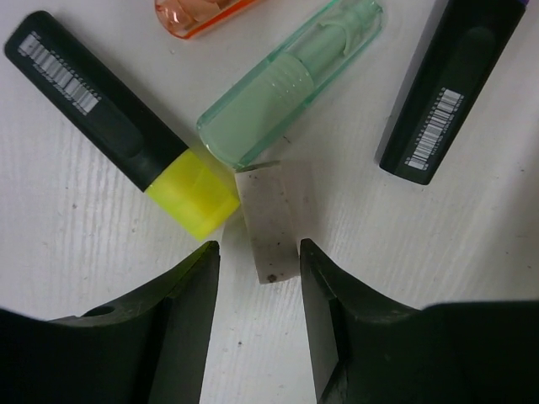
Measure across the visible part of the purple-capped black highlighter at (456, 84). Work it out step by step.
Actual size: about 2.5 cm
Opposite edges: (421, 65), (477, 96)
Apparent size = sqrt((477 - 421)^2 + (96 - 65)^2) = 64 px
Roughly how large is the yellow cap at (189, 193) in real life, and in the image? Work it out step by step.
Actual size: about 3.2 cm
Opposite edges: (165, 169), (221, 224)
Apparent size = sqrt((221 - 165)^2 + (224 - 169)^2) = 78 px
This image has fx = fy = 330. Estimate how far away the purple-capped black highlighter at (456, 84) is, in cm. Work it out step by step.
Depth = focal length * actual size / apparent size = 330 * 2.5 / 64 = 12.9 cm
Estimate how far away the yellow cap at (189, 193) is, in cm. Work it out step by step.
Depth = focal length * actual size / apparent size = 330 * 3.2 / 78 = 13.5 cm
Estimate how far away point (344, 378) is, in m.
0.062
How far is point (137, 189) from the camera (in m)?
0.150
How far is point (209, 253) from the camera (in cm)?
12.4
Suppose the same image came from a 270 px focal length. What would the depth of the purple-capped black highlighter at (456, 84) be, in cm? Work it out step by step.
Depth = focal length * actual size / apparent size = 270 * 2.5 / 64 = 10.5 cm
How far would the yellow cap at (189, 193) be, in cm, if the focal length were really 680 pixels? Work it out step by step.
Depth = focal length * actual size / apparent size = 680 * 3.2 / 78 = 27.9 cm
